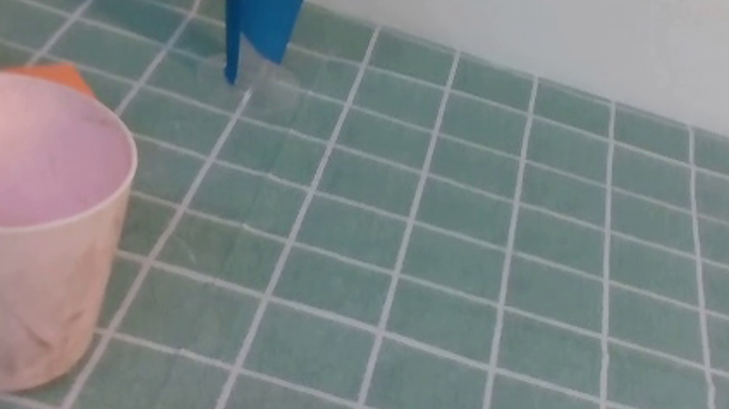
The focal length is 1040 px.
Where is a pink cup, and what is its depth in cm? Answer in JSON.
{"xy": [18, 165], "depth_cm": 36.8}
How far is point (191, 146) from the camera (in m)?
0.492
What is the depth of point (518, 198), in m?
0.537
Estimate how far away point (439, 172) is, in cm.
53.3
